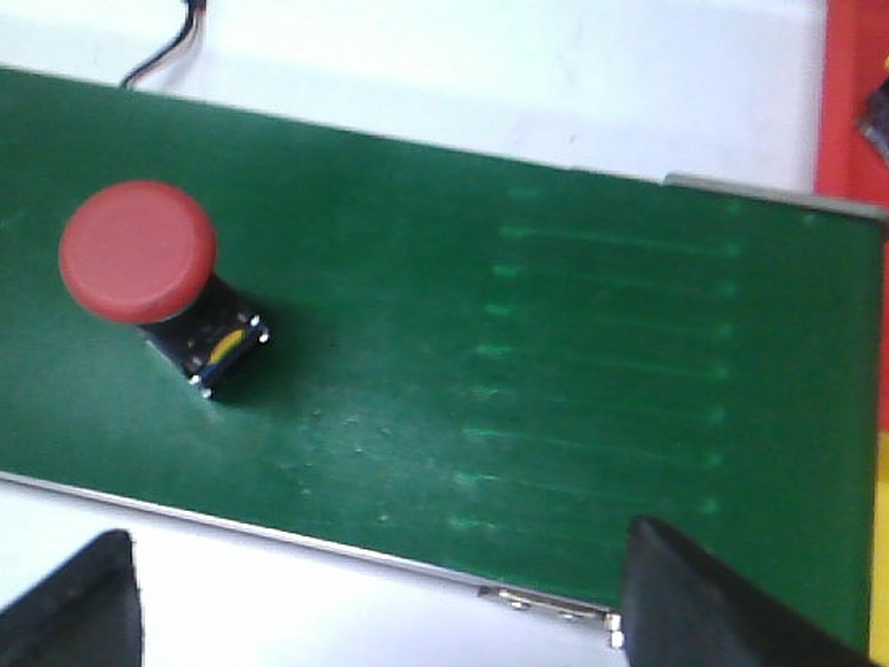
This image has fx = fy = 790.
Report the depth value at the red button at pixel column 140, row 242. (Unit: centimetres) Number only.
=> 19.7
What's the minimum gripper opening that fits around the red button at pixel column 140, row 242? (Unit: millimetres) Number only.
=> 38
